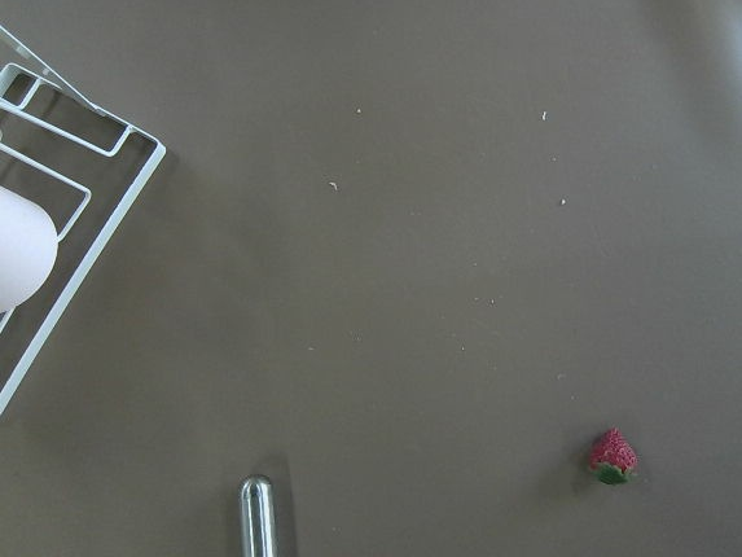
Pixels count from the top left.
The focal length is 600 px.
the strawberry seen at <614, 460> width	31 millimetres.
